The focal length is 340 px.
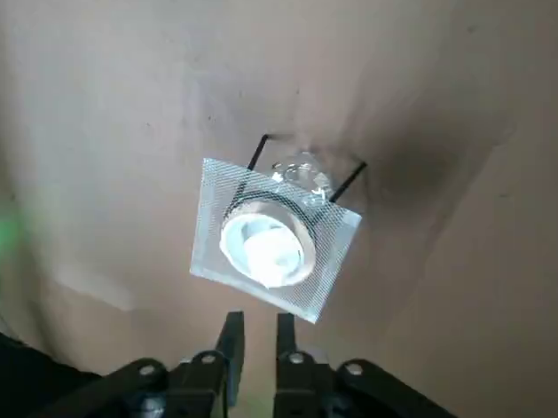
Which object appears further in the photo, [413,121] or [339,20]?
[413,121]

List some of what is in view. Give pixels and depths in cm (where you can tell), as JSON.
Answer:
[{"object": "clear glass vessel", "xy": [302, 175]}, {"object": "white round crucible", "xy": [267, 245], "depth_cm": 28.2}]

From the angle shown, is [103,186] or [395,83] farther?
[103,186]

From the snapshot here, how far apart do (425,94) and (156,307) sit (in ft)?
1.778

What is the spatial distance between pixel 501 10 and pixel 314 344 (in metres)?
0.465

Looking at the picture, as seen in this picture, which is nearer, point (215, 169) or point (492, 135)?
point (215, 169)

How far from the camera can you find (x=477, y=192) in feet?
1.116

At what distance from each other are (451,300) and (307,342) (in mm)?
226

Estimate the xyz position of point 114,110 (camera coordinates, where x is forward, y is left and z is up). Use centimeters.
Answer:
(43.2, 20.7, 12.4)

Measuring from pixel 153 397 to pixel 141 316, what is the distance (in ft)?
1.994

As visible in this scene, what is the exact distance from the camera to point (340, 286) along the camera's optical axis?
455 mm

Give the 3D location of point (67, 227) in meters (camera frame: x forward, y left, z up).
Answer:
(0.582, 0.359, -0.032)

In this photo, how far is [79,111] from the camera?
0.450 metres

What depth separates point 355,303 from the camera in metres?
0.461

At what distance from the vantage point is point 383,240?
0.401m

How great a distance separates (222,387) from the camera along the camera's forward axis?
0.348 ft

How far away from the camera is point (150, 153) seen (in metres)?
0.447

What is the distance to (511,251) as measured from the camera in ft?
1.176
